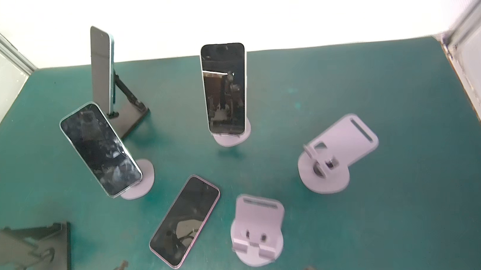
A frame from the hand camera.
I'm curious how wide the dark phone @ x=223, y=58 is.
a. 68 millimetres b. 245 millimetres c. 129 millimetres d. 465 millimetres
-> a.
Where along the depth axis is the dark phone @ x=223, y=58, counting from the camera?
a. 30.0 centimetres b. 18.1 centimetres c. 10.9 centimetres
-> a.
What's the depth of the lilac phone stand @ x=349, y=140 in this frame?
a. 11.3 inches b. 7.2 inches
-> a.
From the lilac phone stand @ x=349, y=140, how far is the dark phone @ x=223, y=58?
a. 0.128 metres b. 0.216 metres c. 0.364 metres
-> b.
